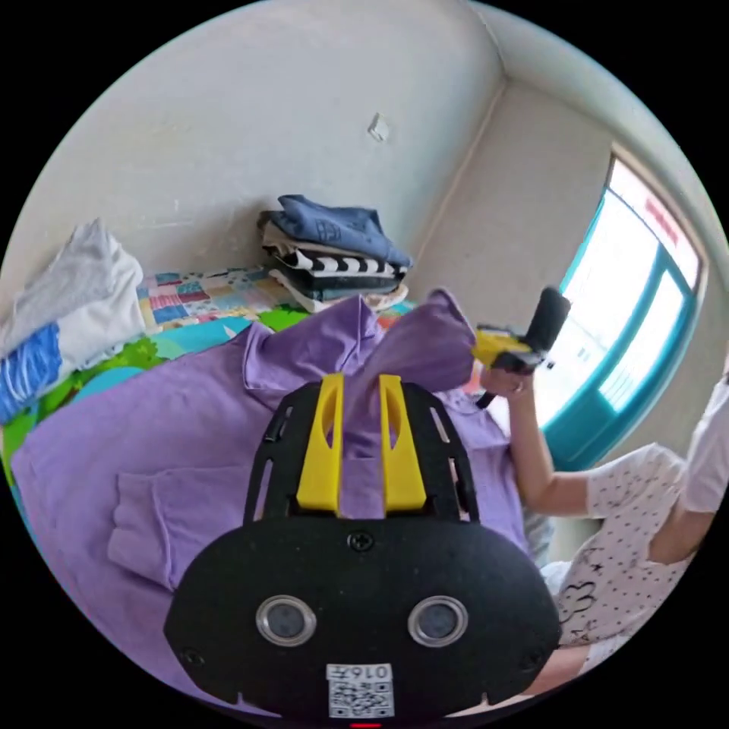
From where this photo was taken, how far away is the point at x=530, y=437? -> About 36.2 centimetres.
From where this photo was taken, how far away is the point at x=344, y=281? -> About 62.7 centimetres.
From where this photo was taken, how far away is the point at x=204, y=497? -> About 17.5 centimetres.
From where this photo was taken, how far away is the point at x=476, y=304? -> About 172.1 centimetres.
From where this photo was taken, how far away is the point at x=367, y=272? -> About 65.4 centimetres.
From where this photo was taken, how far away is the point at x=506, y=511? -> About 30.8 centimetres.
